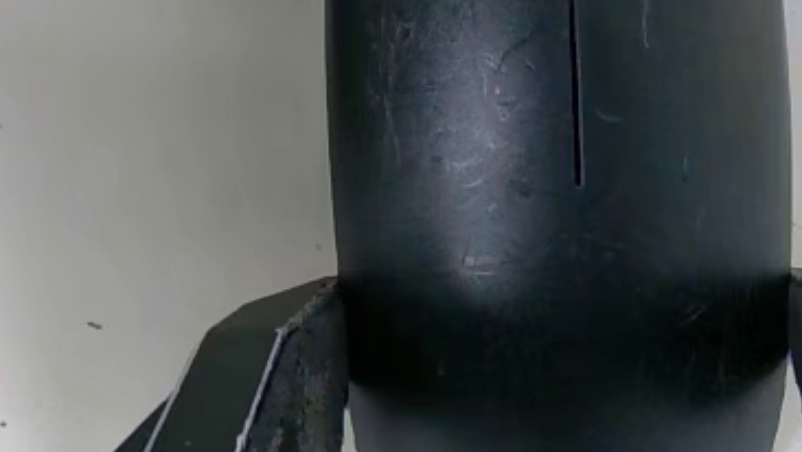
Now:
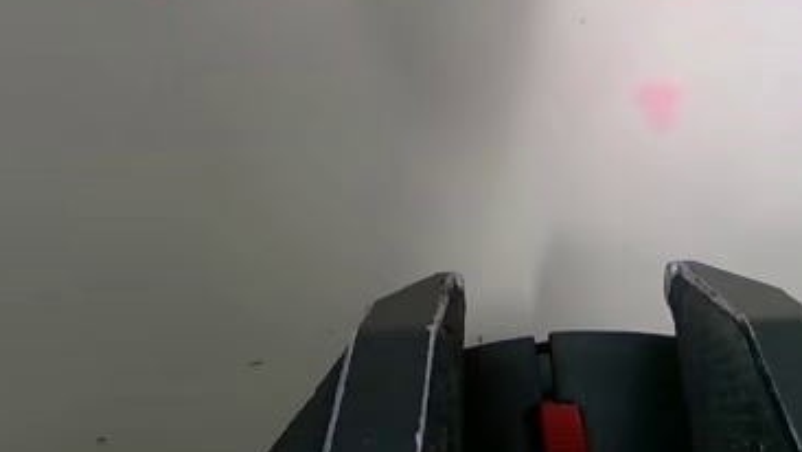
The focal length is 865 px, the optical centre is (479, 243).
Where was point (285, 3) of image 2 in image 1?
out of view
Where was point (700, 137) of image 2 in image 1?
out of view
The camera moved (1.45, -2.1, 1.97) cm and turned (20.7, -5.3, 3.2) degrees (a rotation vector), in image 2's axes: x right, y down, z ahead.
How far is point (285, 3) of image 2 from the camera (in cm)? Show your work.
In image 1: out of view, so can't triangulate
Depth ≈ 12.6 cm
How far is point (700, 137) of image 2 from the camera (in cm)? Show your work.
In image 1: out of view, so can't triangulate
Depth ≈ 11.8 cm
